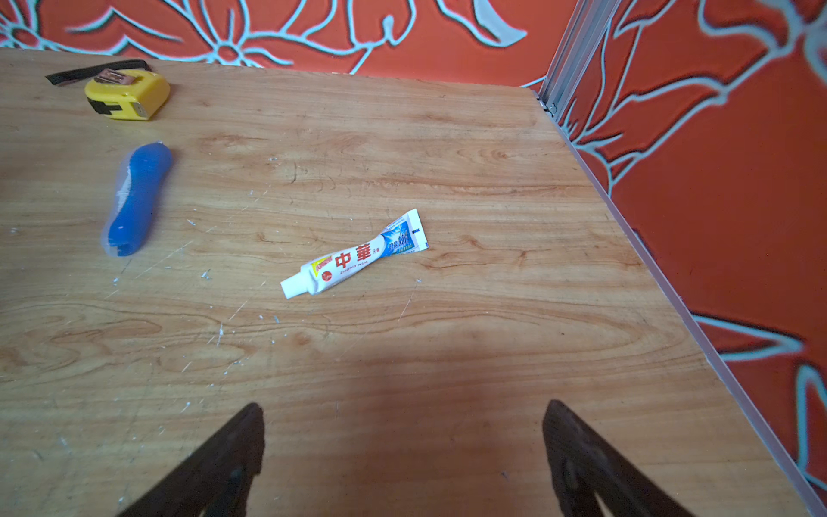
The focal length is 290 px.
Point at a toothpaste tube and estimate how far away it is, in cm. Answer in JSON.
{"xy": [400, 239], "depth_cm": 20.5}
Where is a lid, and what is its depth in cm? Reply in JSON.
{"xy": [294, 286], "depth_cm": 17.8}
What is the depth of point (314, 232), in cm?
22.3
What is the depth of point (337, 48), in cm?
40.2
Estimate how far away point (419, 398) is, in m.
0.160
